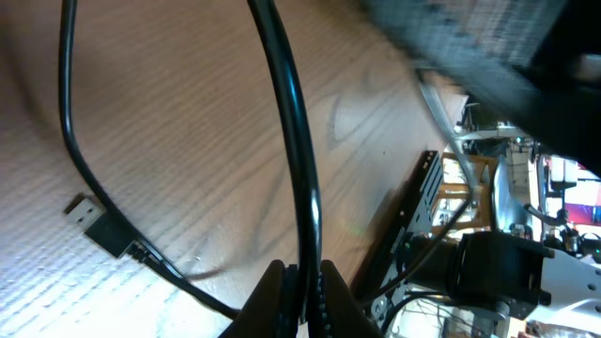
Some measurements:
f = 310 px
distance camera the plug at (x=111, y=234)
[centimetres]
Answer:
roughly 16.6 centimetres
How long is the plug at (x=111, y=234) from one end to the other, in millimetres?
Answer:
roughly 39 millimetres
